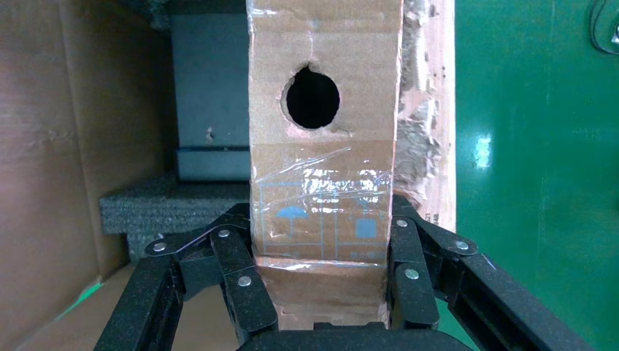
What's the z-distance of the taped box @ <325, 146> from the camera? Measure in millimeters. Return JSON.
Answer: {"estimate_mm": 101}
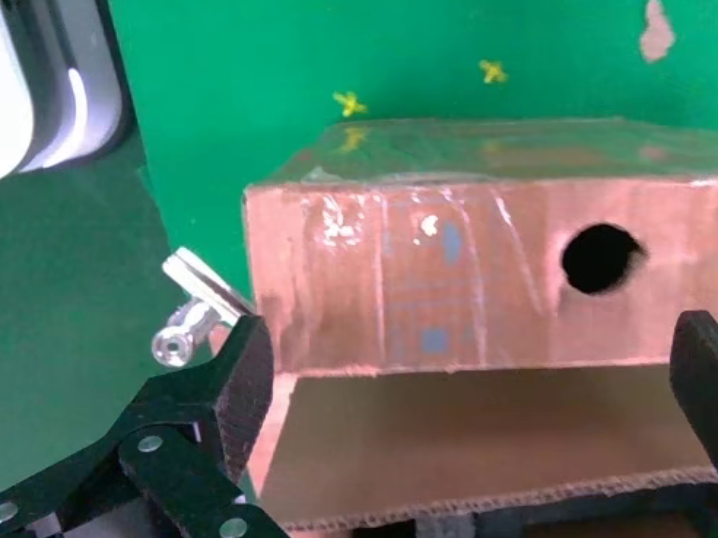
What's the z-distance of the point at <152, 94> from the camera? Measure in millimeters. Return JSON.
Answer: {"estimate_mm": 387}
